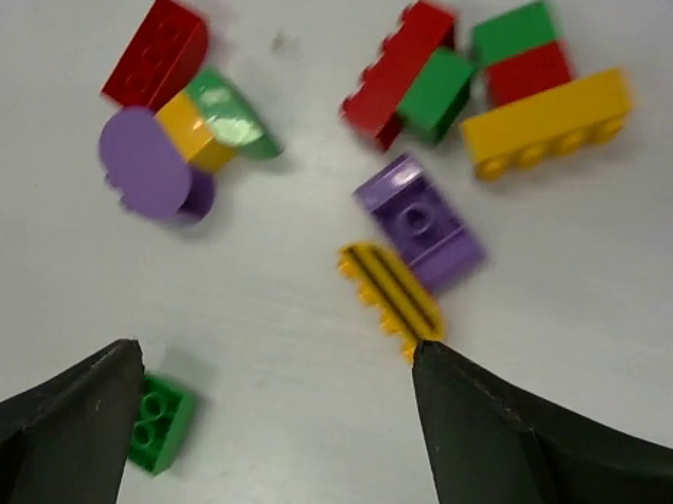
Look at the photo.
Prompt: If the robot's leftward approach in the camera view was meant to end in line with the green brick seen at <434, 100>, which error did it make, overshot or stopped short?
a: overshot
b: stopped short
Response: a

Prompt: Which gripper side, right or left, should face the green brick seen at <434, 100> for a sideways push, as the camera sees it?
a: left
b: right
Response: b

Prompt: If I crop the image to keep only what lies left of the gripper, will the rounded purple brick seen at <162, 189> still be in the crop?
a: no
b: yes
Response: b

